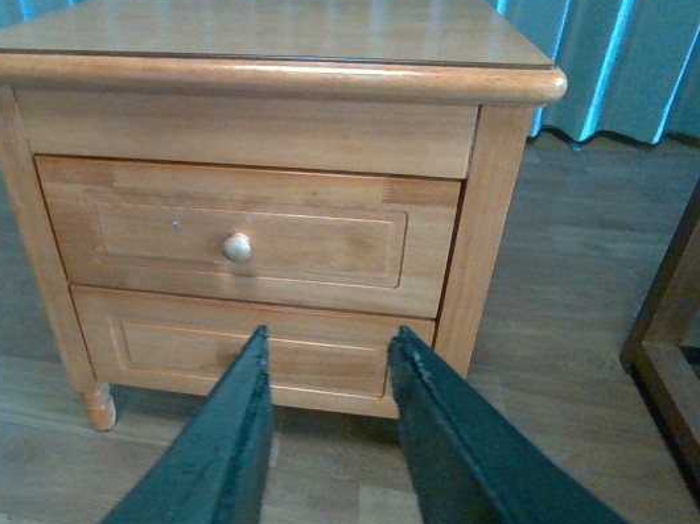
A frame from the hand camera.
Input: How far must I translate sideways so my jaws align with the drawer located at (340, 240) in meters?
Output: right 0.046
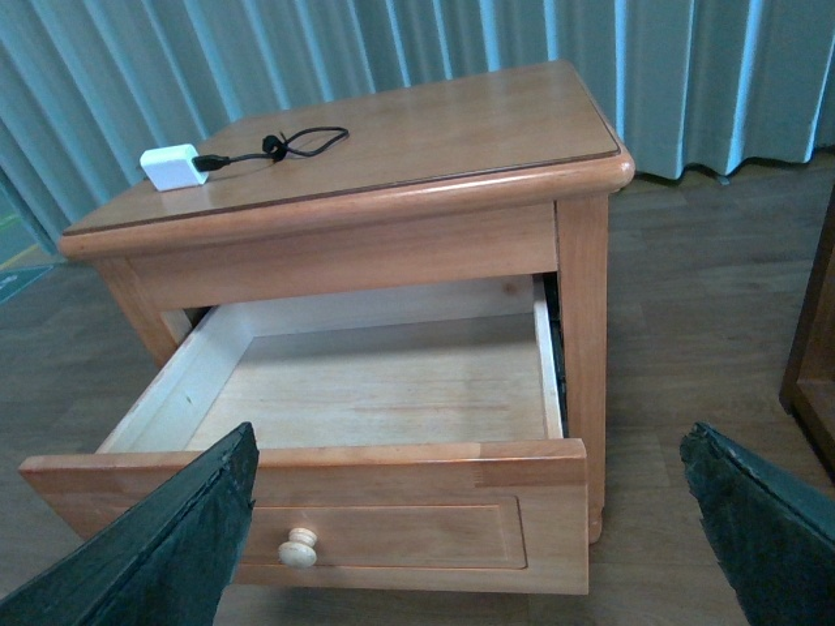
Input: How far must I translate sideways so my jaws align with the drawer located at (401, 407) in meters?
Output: left 0.025
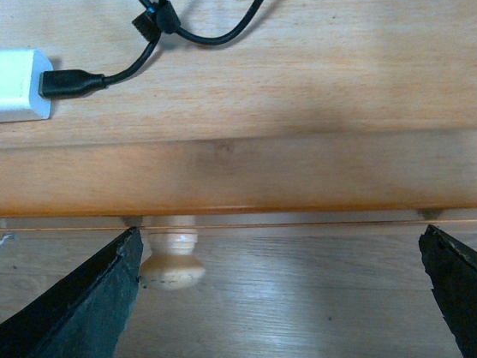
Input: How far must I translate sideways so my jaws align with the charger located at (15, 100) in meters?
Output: left 0.115
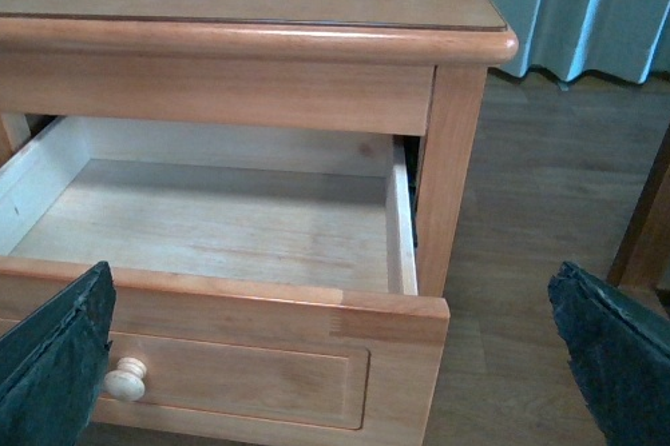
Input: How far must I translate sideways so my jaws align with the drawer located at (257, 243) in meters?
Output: left 0.030
